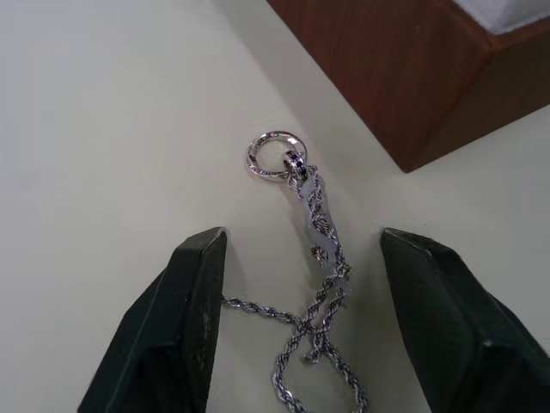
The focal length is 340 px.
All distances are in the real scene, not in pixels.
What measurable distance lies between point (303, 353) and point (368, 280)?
1.12 inches

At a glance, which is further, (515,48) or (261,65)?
(261,65)

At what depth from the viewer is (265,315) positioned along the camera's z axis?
96 mm

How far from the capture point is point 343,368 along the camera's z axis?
0.296 ft

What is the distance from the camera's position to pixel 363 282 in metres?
0.100

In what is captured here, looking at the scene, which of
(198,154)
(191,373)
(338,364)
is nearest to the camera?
(191,373)

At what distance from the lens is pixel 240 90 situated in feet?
0.430

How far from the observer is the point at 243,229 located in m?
0.107

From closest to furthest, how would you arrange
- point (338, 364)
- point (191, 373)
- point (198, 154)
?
point (191, 373) < point (338, 364) < point (198, 154)

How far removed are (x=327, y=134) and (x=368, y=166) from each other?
0.061ft

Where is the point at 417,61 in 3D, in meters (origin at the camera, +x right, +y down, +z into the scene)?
(0.038, -0.038, 0.089)

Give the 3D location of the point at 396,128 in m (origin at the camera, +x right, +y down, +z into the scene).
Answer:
(0.039, -0.025, 0.108)

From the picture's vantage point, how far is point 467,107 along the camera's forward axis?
9.1 cm

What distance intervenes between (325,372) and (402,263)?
0.036 metres

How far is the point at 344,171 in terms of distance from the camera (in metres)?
0.116

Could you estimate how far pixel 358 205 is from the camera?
0.111 metres

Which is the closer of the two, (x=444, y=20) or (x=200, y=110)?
(x=444, y=20)

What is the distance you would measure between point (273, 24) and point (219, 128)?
0.197 feet

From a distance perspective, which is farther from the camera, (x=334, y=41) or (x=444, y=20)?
(x=334, y=41)

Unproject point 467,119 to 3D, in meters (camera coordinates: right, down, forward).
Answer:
(0.057, -0.025, 0.098)

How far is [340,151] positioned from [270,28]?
0.224 ft

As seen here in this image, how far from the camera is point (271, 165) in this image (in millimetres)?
116

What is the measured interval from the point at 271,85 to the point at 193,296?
95mm
